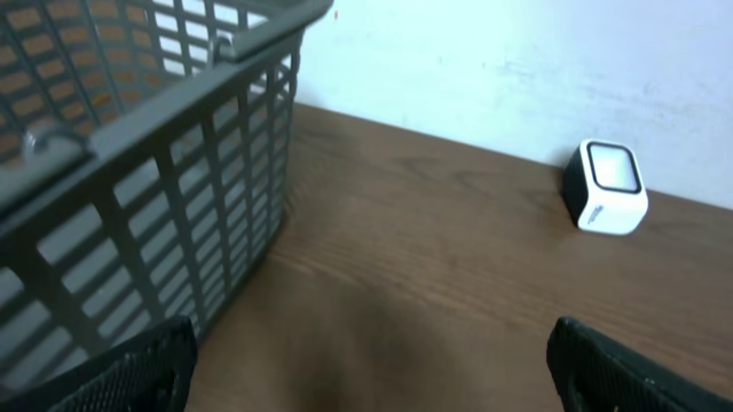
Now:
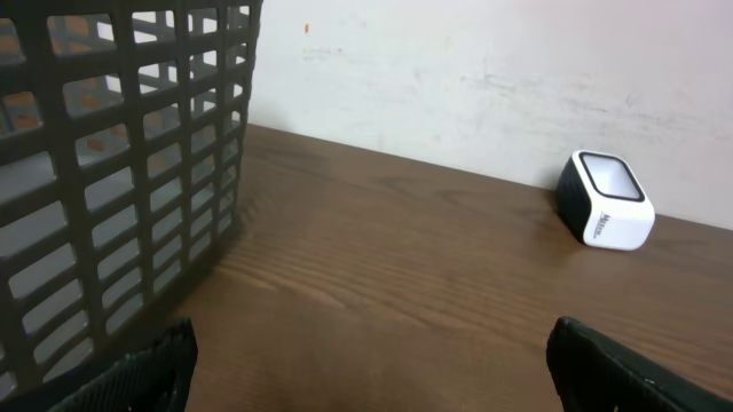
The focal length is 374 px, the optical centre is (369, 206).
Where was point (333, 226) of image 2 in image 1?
[359, 212]
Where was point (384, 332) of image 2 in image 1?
[394, 309]
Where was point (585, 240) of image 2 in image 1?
[580, 226]
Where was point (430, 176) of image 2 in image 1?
[448, 156]
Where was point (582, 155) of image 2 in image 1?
[590, 144]
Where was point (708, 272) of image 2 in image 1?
[690, 256]
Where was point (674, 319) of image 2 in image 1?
[639, 302]
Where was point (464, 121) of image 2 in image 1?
[483, 104]
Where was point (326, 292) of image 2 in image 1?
[352, 275]
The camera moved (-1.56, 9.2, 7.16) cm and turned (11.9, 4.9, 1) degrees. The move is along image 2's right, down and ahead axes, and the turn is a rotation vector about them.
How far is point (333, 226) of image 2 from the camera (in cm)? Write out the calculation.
In image 1: (359, 212)
Lens distortion: small
With the camera's turn undone = (359, 212) rotated by (-11.9, -4.9, -1) degrees = (327, 292)
Parallax in y = 292 − 226 = 66 px
Pixels from centre = 292 − 206 = 86 px
Depth = (focal length × move down − pixels from centre × move ahead) / parallax = (374 × 9.2 − 86 × 7.16) / 66 = (3440.8 − 615.76) / 66 = 2825.04 / 66 = 42.8 cm
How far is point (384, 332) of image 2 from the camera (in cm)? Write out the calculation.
In image 1: (394, 309)
Lens distortion: small
With the camera's turn undone = (394, 309) rotated by (-11.9, -4.9, -1) degrees = (365, 398)
Parallax in y = 398 − 332 = 66 px
Pixels from centre = 398 − 206 = 192 px
Depth = (focal length × move down − pixels from centre × move ahead) / parallax = (374 × 9.2 − 192 × 7.16) / 66 = (3440.8 − 1374.72) / 66 = 2066.08 / 66 = 31.3 cm
